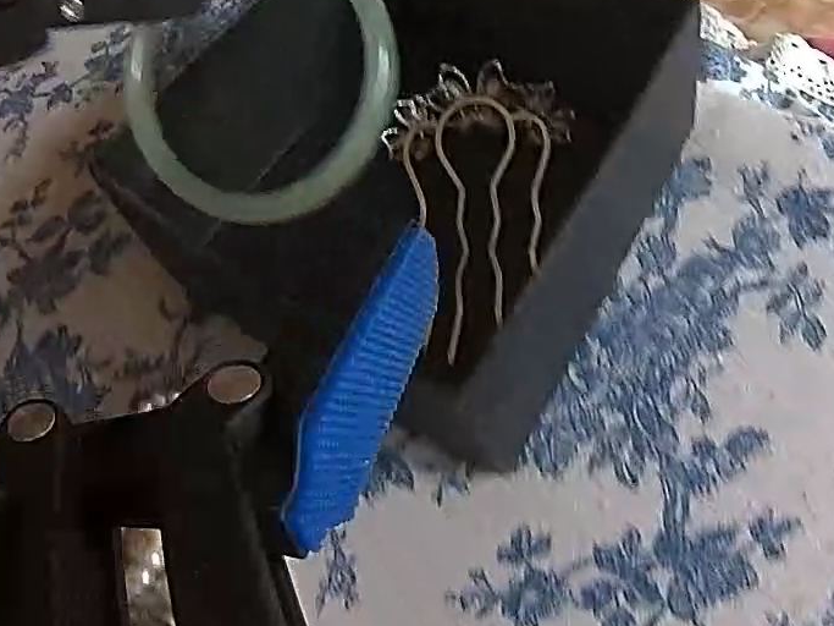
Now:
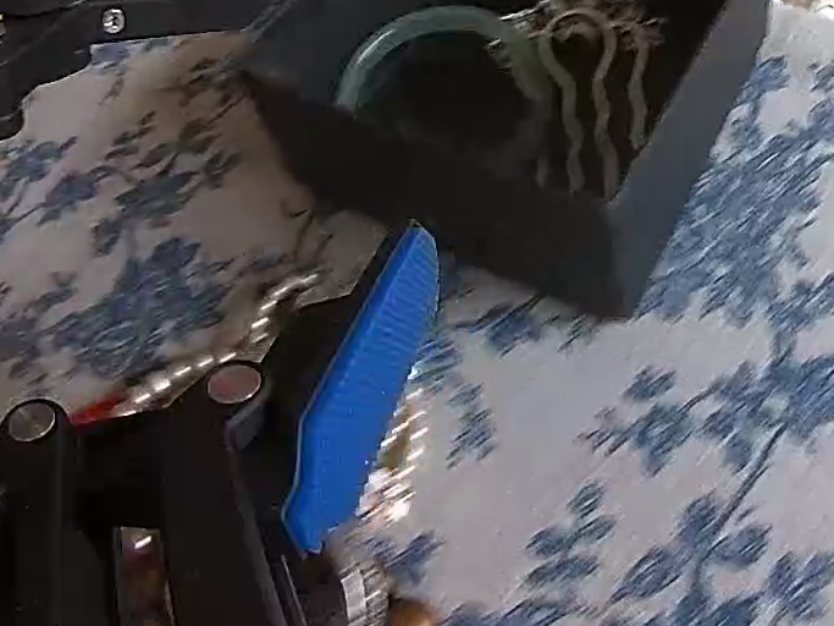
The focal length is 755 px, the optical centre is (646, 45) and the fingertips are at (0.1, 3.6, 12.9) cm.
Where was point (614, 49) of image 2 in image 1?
[515, 146]
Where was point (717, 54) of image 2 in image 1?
[627, 162]
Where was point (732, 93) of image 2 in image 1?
[645, 203]
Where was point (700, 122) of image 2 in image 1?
[602, 242]
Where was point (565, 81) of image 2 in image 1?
[460, 180]
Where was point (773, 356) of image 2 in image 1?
[664, 524]
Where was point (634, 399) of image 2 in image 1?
[508, 561]
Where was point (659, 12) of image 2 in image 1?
[568, 104]
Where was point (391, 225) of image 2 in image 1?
[270, 320]
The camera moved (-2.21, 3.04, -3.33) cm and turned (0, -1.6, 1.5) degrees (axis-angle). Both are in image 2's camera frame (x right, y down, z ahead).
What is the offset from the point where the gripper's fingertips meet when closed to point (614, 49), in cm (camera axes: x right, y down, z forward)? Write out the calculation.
Same point in image 1: (515, 146)
Lens distortion: small
Corrected for the turn = (515, 146) rotated by (0, 1.6, -1.5) degrees = (539, 149)
Parallax in y = 149 - 49 = 100 px
Pixels from centre = 149 - 45 = 104 px
Depth = (focal length * move down - pixels from centre * move ahead) / parallax = (755 * 3.04 - 104 * (-3.33)) / 100 = (2295.2 - (-346.32)) / 100 = 2641.52 / 100 = 26.4 cm
Right of the camera = (x - centre x) * depth / focal length = (614 - 646) * 26.4 / 755 = -1.1 cm
Down from the camera = (y - centre y) * depth / focal length = (49 - 45) * 26.4 / 755 = 0.1 cm
From the fingertips = (right, down, depth) - fingertips = (-1.1, 0.1, 26.4) - (0.1, 3.6, 12.9) = (-1.2, -3.5, 13.5) cm
Would closing now pinch that exact spot? no
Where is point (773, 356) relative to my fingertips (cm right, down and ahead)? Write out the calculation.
Same point in image 1: (664, 524)
Lens distortion: too large to triangulate
Depth ~ 18.5 cm
Right of the camera ~ 3.3 cm
Down from the camera ~ 8.2 cm
From the fingertips = (right, down, depth) - fingertips = (3.3, 8.2, 18.5) - (0.1, 3.6, 12.9) = (3.2, 4.6, 5.6) cm
Would closing now pinch that exact spot? no
